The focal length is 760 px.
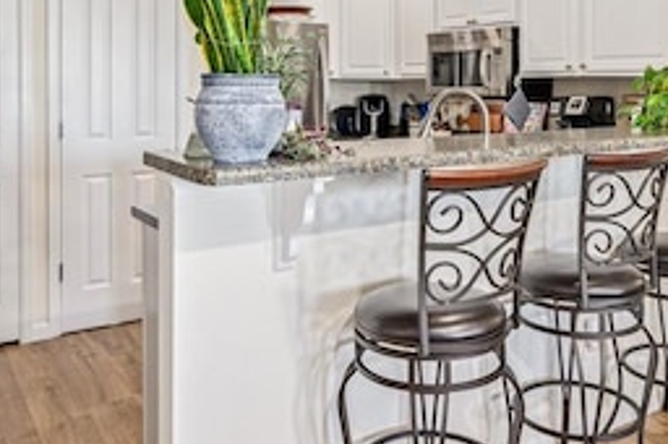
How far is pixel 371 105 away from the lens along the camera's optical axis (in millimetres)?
5608

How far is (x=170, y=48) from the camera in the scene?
14.1ft

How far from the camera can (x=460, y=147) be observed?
223 cm

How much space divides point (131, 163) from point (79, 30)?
2.54 feet

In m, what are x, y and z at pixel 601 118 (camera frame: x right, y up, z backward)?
(1.50, 0.58, -4.14)

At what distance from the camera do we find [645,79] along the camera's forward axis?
9.68ft

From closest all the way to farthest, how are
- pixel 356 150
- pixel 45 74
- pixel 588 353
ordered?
pixel 356 150 < pixel 588 353 < pixel 45 74

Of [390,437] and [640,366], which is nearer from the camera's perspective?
[390,437]

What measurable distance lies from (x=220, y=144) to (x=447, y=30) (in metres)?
3.23

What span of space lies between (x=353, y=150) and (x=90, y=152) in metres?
2.43

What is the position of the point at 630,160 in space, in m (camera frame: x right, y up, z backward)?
(0.82, 0.17, -2.06)

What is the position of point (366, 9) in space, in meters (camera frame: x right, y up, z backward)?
(0.23, 1.50, -5.16)

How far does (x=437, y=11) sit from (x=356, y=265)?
9.79 ft

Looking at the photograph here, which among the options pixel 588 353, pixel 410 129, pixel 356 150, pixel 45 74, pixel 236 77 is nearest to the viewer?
pixel 236 77

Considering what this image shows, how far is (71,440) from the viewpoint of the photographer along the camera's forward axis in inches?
121

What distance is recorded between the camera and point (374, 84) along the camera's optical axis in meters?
5.70

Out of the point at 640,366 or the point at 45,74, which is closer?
the point at 640,366

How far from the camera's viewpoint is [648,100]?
2.88m

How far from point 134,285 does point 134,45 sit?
1335 millimetres

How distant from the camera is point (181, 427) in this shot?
201cm

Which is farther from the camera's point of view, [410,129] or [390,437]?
[410,129]

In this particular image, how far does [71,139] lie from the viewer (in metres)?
4.11

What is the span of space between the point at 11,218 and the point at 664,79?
3.21 metres
